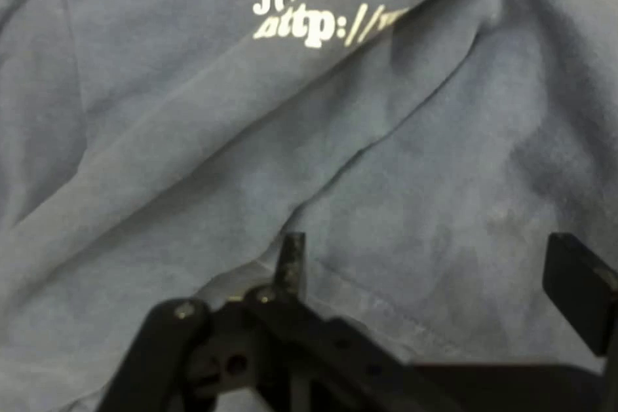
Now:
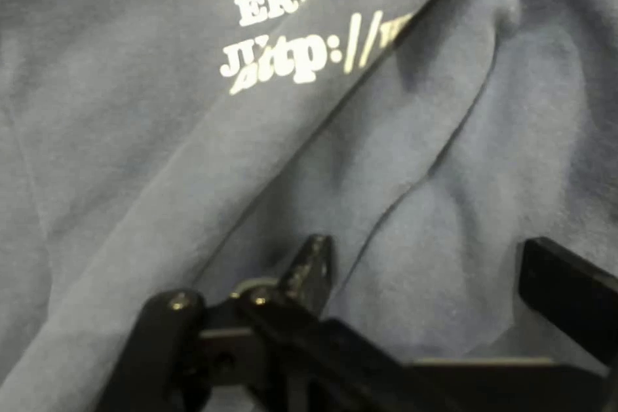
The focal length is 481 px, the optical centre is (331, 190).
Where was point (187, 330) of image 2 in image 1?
on the gripper
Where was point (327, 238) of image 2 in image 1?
moved
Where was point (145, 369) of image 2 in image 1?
on the gripper
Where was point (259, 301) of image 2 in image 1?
on the gripper
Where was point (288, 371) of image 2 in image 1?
on the gripper
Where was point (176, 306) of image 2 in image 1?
on the gripper
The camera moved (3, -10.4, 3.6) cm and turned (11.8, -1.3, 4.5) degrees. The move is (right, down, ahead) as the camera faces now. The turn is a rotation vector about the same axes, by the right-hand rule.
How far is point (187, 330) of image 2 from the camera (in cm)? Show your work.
Match in image 1: it moves with the camera, so can't triangulate
Depth by eye ≈ 10.4 cm
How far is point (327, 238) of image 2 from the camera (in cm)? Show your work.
Match in image 1: it moved, so can't triangulate
Depth by eye ≈ 15.1 cm
